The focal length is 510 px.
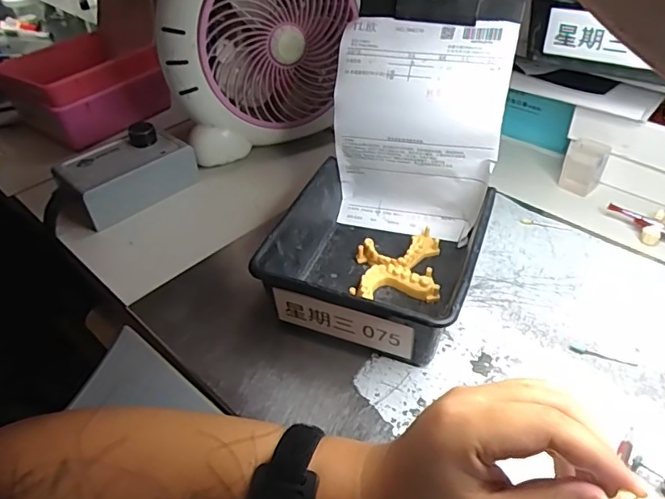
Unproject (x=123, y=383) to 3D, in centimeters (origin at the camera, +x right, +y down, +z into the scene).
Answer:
(-18.3, 11.7, 44.7)

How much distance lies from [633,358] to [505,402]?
0.216m

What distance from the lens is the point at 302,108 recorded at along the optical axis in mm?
662

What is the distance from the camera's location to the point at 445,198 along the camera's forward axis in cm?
49.2

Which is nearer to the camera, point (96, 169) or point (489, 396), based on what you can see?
point (489, 396)

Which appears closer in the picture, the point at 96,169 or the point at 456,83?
the point at 456,83

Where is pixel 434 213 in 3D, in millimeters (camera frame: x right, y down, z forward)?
(102, -36, 511)

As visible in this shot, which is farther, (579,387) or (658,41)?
(579,387)

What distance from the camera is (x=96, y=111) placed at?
0.654 m

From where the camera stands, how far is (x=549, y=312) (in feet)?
1.433

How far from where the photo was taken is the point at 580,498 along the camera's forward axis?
0.726 ft

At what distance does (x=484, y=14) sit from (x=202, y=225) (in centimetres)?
36.3

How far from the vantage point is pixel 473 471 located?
233 millimetres

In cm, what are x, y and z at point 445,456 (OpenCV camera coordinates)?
(5.2, 9.6, 23.6)

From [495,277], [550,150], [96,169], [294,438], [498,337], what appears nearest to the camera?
[294,438]

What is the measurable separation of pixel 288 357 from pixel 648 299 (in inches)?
12.30

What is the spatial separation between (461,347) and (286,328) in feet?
0.478

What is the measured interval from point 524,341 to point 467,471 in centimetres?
20.4

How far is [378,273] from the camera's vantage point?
457 millimetres

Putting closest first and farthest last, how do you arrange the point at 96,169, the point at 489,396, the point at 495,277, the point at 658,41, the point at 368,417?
the point at 658,41 < the point at 489,396 < the point at 368,417 < the point at 495,277 < the point at 96,169

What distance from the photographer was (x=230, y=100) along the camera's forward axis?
1.925 ft

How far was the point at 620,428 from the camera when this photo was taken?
1.154 feet

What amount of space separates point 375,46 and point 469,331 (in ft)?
0.858
